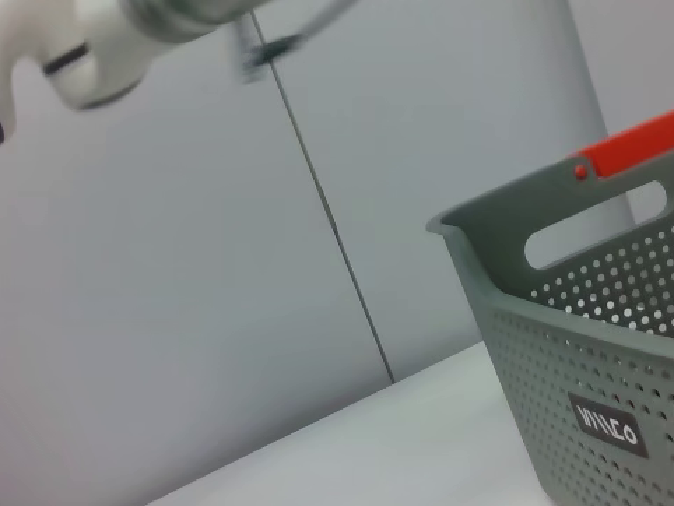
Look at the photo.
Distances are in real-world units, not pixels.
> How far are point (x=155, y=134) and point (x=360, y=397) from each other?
0.333 meters
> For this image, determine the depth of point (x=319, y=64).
0.832 meters
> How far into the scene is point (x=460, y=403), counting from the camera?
0.751 meters
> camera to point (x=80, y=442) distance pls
0.806 meters
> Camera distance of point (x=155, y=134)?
0.799 meters
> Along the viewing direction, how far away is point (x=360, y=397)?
0.873 meters
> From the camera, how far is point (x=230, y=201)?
0.823 meters
